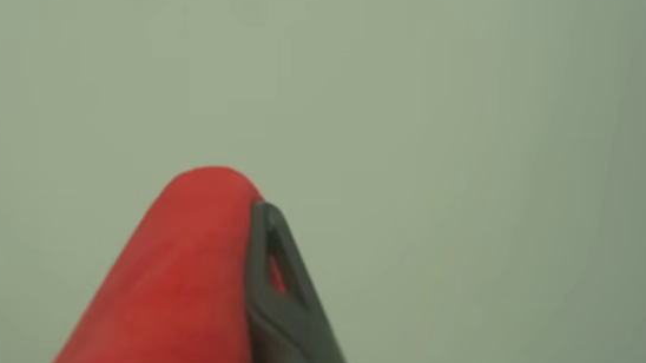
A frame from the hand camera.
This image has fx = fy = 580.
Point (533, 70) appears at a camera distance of 0.611 meters.
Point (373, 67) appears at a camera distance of 0.578 meters.
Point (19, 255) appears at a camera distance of 0.537 meters.
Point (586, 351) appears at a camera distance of 0.664 meters.
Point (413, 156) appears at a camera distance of 0.600 meters.
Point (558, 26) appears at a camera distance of 0.609 meters.
